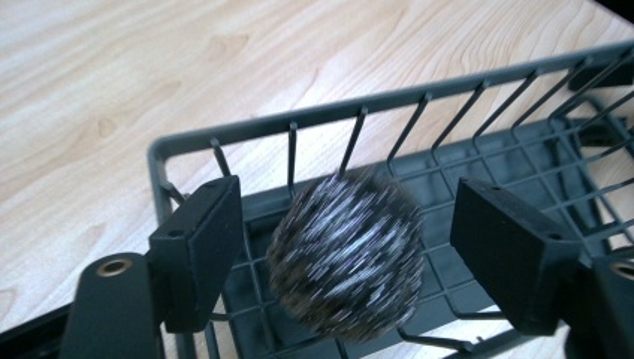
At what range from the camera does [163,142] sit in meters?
0.10

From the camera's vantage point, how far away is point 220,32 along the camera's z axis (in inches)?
10.11

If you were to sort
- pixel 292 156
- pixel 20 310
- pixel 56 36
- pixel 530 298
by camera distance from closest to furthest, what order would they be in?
1. pixel 530 298
2. pixel 292 156
3. pixel 20 310
4. pixel 56 36

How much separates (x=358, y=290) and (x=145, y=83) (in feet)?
0.70

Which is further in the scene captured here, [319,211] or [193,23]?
[193,23]

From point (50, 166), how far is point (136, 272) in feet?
0.63

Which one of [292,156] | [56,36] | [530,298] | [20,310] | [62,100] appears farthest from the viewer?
[56,36]

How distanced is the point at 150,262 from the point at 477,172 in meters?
0.18

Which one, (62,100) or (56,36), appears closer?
(62,100)

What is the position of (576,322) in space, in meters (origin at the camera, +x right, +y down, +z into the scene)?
(0.051, 0.028, 0.063)

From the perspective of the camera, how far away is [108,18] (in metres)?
0.25

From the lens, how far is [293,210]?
115 mm

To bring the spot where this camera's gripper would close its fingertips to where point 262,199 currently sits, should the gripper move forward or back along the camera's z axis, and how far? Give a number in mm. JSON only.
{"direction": "forward", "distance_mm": 56}

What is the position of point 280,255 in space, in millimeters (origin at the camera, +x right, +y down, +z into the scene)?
(-12, 26, 111)

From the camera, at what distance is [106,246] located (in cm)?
18.5

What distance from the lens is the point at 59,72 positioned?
0.23 metres

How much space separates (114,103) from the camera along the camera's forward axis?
222 mm

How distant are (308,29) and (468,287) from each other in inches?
8.78

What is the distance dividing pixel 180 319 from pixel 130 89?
8.26 inches

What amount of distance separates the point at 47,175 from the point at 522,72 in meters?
0.26

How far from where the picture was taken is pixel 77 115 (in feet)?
0.71

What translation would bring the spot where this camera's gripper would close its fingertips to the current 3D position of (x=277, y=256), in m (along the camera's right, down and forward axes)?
(-0.024, 0.020, 0.000)

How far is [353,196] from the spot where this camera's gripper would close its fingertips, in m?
0.004

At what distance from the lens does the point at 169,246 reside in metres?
0.07

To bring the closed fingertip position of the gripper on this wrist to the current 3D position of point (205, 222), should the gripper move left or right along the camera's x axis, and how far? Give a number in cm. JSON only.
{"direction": "left", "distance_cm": 3.6}

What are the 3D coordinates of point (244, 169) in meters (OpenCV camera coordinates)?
(-0.046, -0.006, 0.212)
